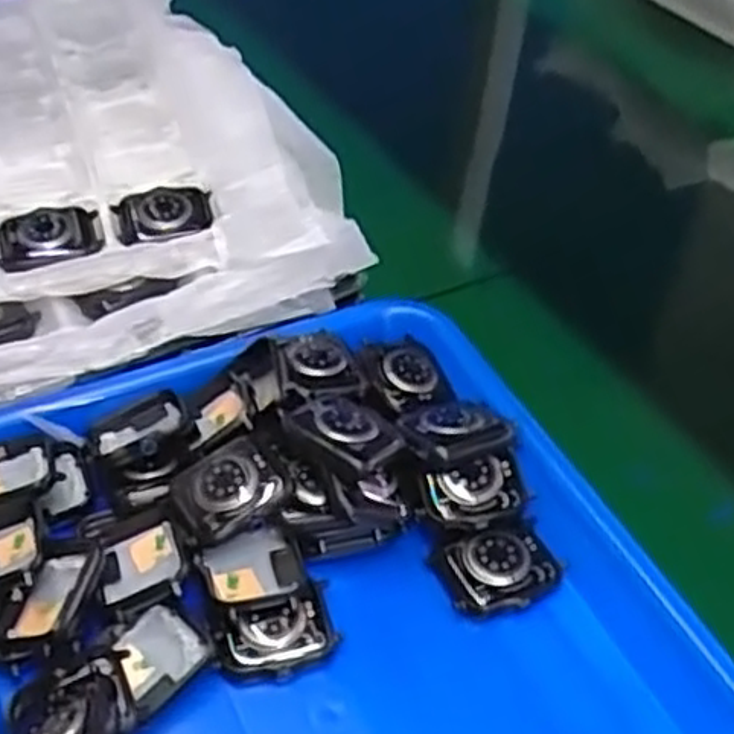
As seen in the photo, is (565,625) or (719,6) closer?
(565,625)

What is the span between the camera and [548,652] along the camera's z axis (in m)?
0.356

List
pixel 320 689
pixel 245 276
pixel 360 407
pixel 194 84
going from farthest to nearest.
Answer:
pixel 194 84 → pixel 245 276 → pixel 360 407 → pixel 320 689

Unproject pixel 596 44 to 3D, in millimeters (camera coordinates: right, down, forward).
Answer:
(201, -284, 889)

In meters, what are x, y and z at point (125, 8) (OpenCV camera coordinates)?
(-0.151, -0.222, 0.601)

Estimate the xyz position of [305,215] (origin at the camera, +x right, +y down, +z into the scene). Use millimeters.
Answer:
(-29, -70, 451)

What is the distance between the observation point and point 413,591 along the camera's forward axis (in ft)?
1.205

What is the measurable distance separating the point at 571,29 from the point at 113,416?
66.2cm

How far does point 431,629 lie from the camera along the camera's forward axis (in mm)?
359

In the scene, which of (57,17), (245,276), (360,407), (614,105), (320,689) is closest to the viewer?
(320,689)

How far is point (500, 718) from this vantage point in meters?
0.340

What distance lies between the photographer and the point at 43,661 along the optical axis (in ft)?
1.076

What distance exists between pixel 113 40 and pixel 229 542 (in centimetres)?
36.6

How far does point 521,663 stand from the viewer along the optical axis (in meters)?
0.353

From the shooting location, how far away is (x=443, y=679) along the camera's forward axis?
0.347 m

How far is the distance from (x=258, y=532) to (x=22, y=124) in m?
0.295

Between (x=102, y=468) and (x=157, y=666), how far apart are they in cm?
8.4

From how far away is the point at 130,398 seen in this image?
410mm

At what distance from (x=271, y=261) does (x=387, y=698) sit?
0.196m

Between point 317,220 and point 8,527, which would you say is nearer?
point 8,527

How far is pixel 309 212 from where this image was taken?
0.454 metres

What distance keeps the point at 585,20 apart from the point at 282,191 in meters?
0.541

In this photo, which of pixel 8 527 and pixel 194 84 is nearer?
pixel 8 527
